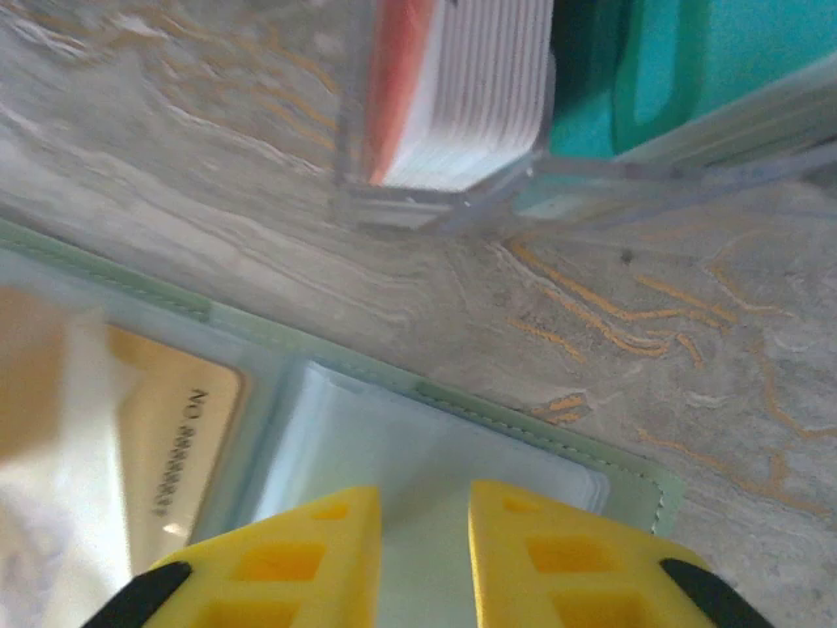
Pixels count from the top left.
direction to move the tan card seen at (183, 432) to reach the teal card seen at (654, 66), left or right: right
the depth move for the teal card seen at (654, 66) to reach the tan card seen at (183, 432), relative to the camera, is farther
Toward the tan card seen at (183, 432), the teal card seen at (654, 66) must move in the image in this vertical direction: down.
